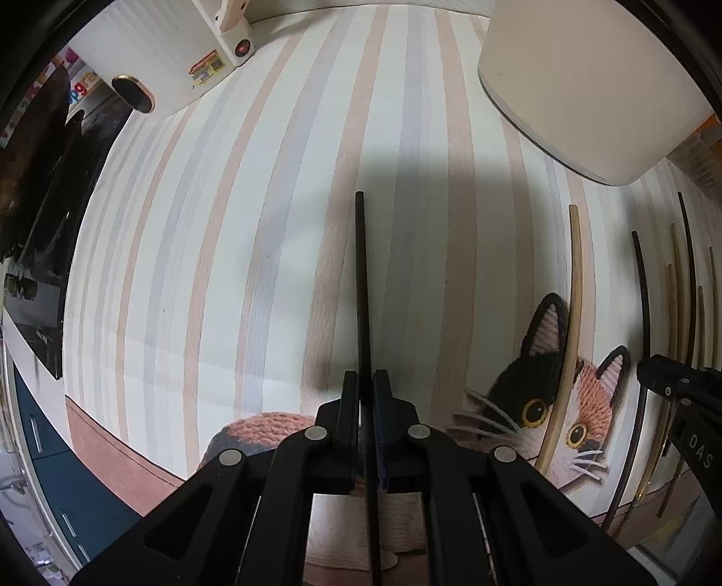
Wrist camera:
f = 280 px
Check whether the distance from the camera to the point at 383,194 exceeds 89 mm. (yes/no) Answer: Yes
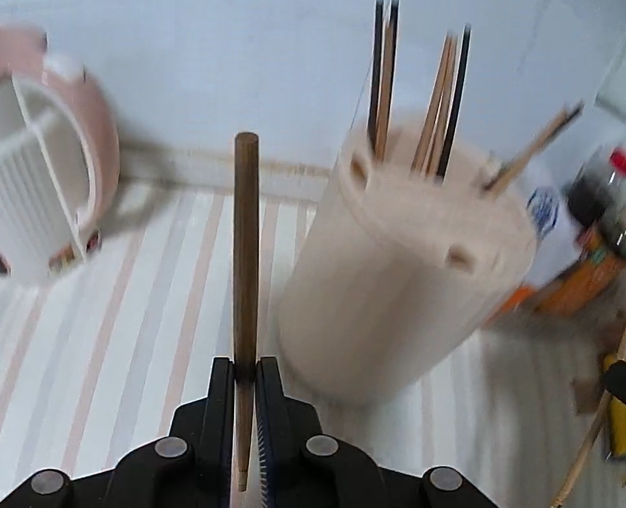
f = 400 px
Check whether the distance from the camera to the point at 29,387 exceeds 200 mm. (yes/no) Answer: Yes
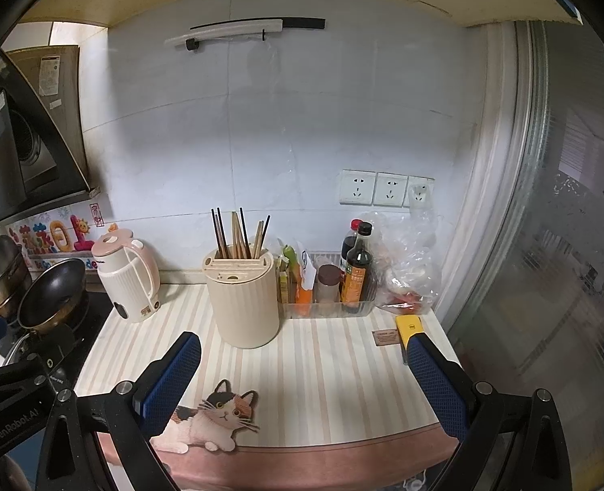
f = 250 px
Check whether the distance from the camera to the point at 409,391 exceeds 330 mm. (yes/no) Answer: Yes
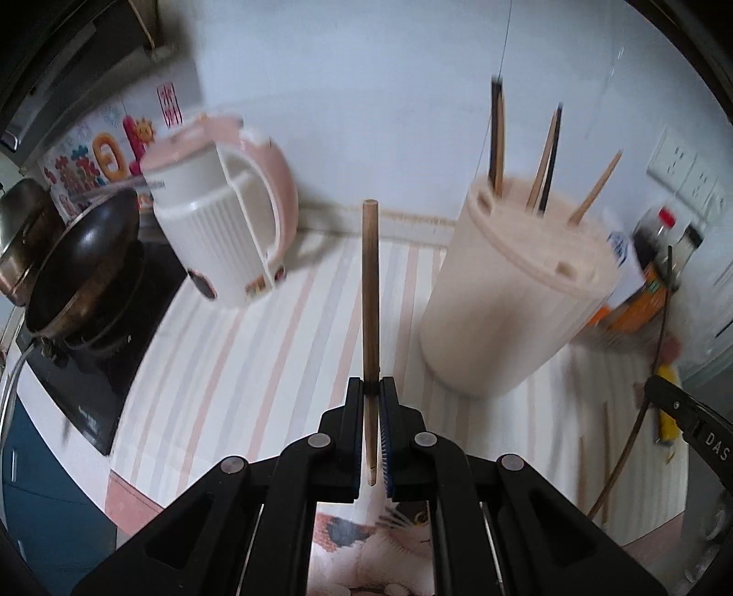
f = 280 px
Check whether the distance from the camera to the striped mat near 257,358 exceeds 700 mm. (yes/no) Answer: No
